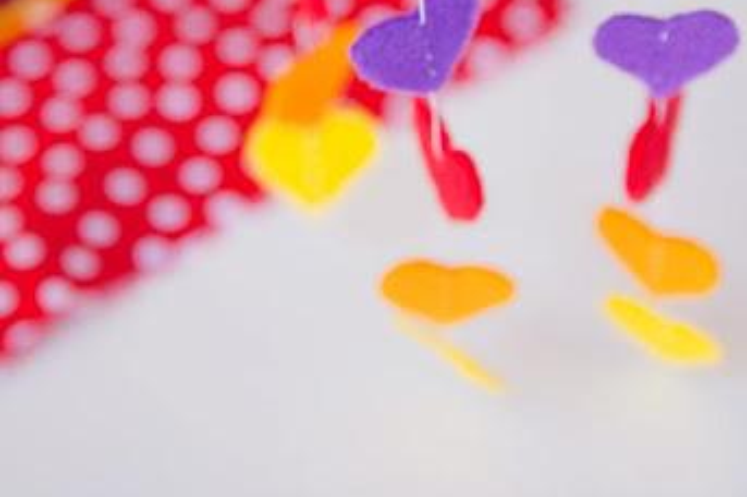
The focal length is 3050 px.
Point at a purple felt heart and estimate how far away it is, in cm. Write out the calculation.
Position in the image: (667, 46)
Edges: (595, 51), (737, 44)
Size in pixels = sqrt((737 - 595)^2 + (51 - 44)^2) = 142 px
Actual size ≈ 2.4 cm
Distance from the camera = focal length * actual size / size in pixels = 3050 * 2.4 / 142 = 51.5 cm
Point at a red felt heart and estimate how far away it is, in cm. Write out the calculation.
Position in the image: (447, 166)
Edges: (414, 99), (473, 221)
Size in pixels = sqrt((473 - 414)^2 + (221 - 99)^2) = 136 px
Actual size ≈ 2.3 cm
Distance from the camera = focal length * actual size / size in pixels = 3050 * 2.3 / 136 = 51.6 cm
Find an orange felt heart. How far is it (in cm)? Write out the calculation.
Position in the image: (445, 291)
Edges: (382, 288), (512, 293)
Size in pixels = sqrt((512 - 382)^2 + (293 - 288)^2) = 130 px
Actual size ≈ 2.3 cm
Distance from the camera = focal length * actual size / size in pixels = 3050 * 2.3 / 130 = 54.0 cm
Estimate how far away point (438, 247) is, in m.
0.57
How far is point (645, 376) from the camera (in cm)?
55.2
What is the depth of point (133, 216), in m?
0.57
